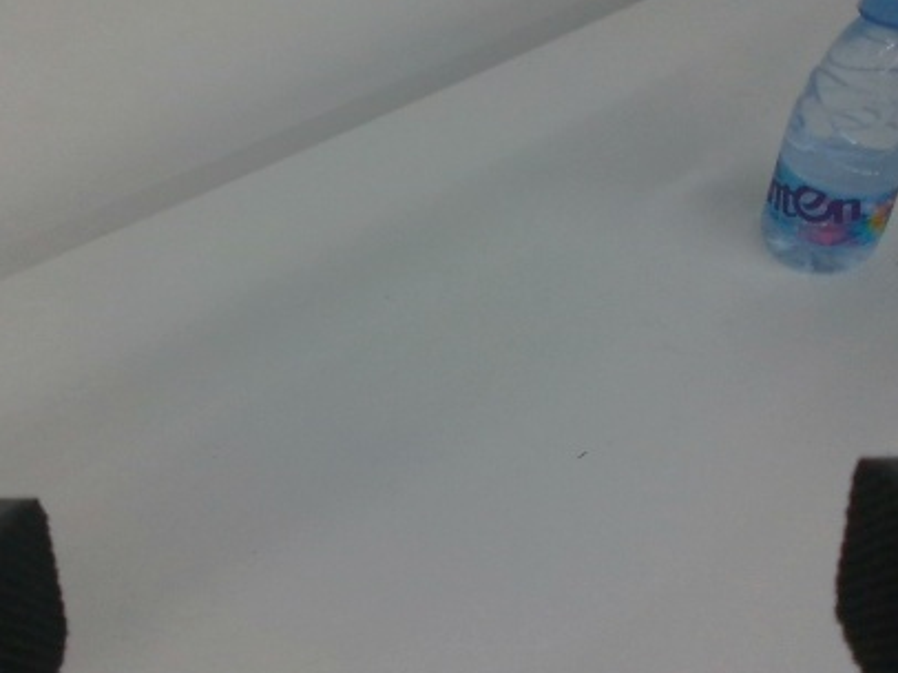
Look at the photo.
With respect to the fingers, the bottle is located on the right.
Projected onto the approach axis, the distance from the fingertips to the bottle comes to 39.2cm.
